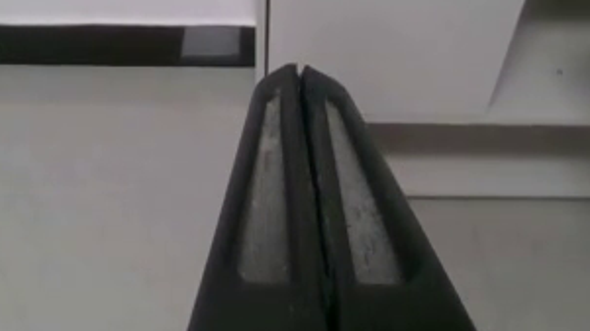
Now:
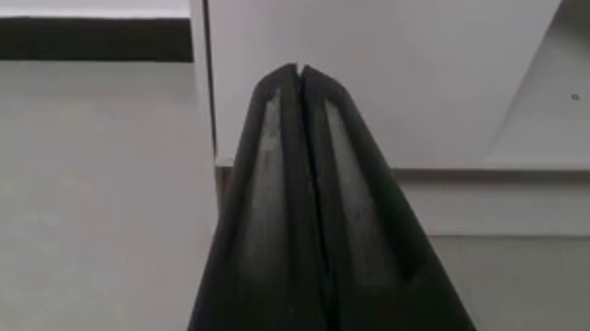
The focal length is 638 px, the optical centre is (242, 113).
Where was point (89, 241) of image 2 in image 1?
[152, 202]
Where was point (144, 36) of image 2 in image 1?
[193, 41]
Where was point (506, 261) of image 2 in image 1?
[509, 216]
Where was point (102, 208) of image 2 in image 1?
[163, 177]
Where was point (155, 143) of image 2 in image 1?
[205, 127]
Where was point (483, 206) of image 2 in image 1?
[487, 172]
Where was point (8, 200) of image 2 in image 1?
[81, 171]
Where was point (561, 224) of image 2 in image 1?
[554, 186]
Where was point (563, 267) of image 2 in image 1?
[558, 220]
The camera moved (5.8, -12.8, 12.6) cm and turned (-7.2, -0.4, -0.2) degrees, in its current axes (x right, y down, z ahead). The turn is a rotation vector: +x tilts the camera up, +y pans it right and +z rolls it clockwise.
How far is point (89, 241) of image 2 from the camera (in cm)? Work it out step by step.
Match in image 1: (152, 202)
Lens distortion: small
Without the rotation = (152, 202) rotated by (7.2, 0.4, 0.2) degrees = (157, 121)
Parallax in y = 121 - 241 = -120 px
Pixels from centre = 121 - 113 = 8 px
Depth = (focal length * move down - pixels from centre * move ahead) / parallax = (638 * (-12.8) - 8 * 12.6) / (-120) = (-8166.4 - 100.8) / (-120) = -8267.2 / (-120) = 68.9 cm
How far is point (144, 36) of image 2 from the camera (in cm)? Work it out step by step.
Match in image 1: (193, 41)
Lens distortion: small
Without the rotation = (193, 41) rotated by (7.2, 0.4, 0.2) degrees = (197, -42)
Parallax in y = -42 - 36 = -78 px
Pixels from centre = -42 - 113 = -155 px
Depth = (focal length * move down - pixels from centre * move ahead) / parallax = (638 * (-12.8) - (-155) * 12.6) / (-78) = (-8166.4 - (-1953)) / (-78) = -6213.4 / (-78) = 79.7 cm
